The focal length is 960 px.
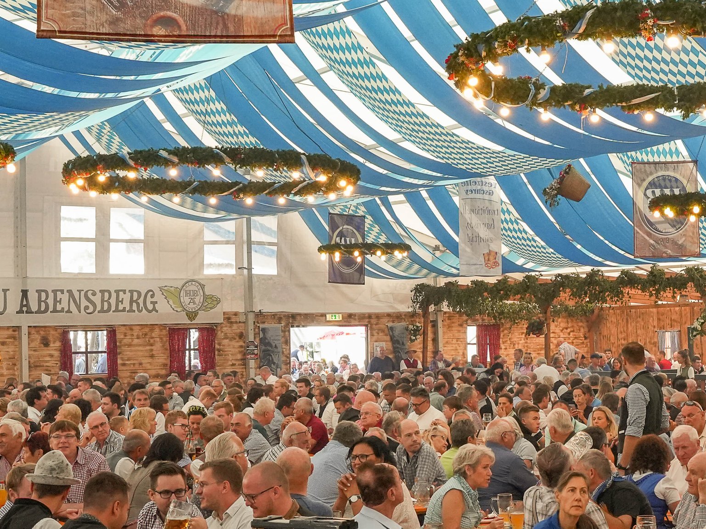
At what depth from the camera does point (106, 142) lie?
1770 centimetres

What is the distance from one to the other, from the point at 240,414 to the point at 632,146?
6774 millimetres

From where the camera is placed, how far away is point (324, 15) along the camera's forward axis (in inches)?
351

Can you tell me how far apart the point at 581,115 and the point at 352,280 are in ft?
26.1

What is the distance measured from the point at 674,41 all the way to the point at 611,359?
500 inches

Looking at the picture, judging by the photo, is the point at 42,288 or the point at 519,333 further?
the point at 519,333

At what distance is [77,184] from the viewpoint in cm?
1133

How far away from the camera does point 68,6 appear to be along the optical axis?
14.7ft

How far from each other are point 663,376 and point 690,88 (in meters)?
5.29

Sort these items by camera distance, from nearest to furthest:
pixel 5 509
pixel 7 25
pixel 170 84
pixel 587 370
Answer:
pixel 5 509 < pixel 7 25 < pixel 170 84 < pixel 587 370

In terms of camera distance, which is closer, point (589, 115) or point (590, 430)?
point (590, 430)

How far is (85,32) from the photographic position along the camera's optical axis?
14.7 ft

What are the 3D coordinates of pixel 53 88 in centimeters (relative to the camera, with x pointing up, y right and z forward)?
(177, -302, 958)

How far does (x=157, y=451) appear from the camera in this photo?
215 inches

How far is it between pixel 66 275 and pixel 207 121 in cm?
553

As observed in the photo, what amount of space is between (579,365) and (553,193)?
576 cm

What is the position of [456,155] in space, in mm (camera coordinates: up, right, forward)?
(1438, 1364, 12660)

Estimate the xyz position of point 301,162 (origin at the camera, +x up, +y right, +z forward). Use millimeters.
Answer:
(1125, -566, 10529)

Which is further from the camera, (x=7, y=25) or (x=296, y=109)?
(x=296, y=109)

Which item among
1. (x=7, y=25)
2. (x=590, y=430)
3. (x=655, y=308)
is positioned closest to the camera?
(x=590, y=430)

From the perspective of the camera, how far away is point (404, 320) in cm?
2280

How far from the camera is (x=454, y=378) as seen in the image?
1322cm

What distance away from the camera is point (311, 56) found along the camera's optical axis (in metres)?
13.3
